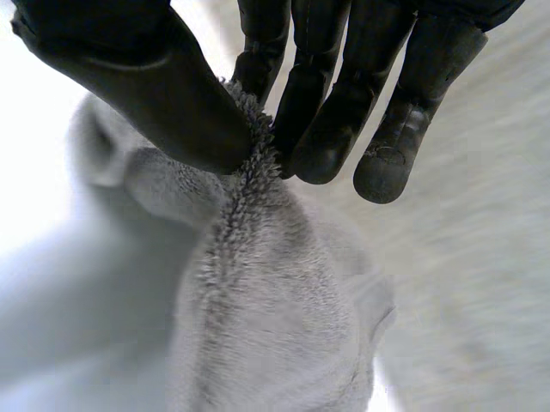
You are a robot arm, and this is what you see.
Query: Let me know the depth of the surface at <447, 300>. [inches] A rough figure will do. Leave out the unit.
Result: 21
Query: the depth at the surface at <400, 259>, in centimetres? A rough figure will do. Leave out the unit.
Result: 58
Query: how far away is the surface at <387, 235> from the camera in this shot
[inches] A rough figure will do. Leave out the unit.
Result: 23
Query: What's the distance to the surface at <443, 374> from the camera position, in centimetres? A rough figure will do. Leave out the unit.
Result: 55
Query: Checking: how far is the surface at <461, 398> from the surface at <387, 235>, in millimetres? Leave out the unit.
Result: 280
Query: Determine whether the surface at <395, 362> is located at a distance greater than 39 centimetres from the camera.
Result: yes
